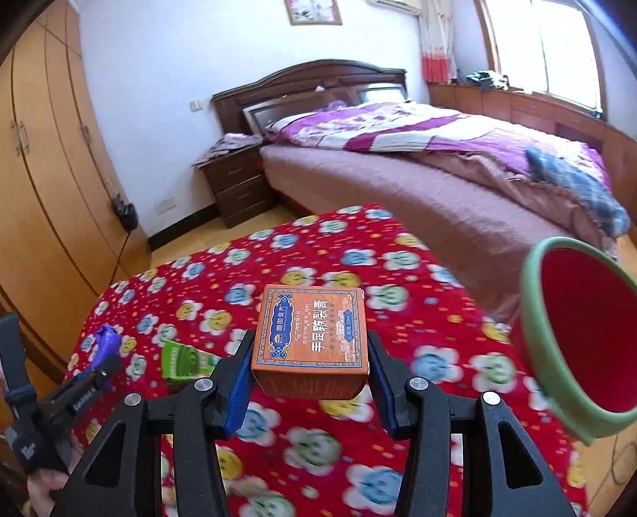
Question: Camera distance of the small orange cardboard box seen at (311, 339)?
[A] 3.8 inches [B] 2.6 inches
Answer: A

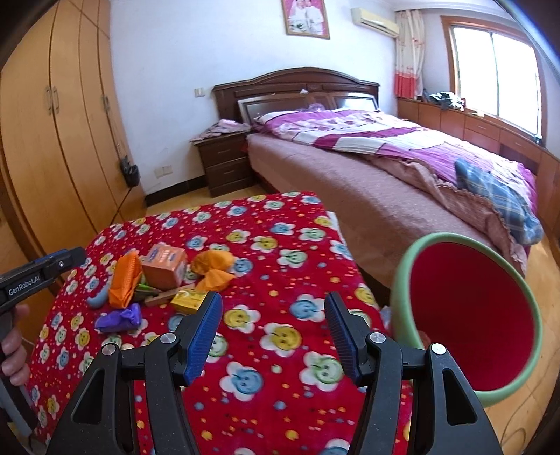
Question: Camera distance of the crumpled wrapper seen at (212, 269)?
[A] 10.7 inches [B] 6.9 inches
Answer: A

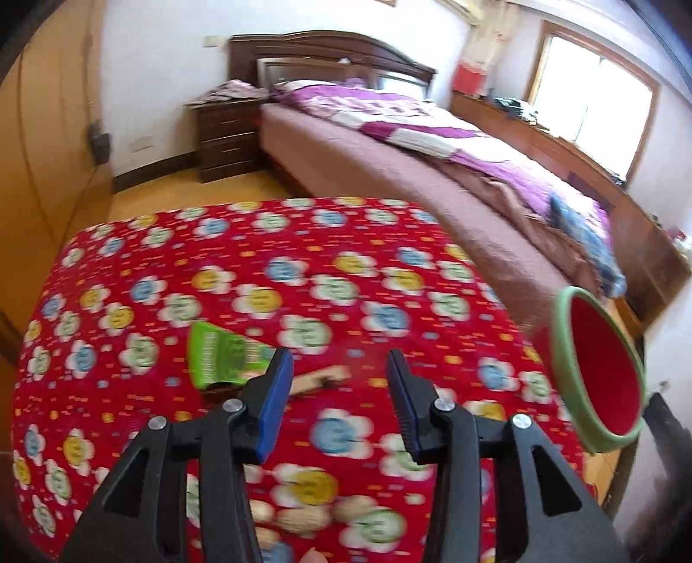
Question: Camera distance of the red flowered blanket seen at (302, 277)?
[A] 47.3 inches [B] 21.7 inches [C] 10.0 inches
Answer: C

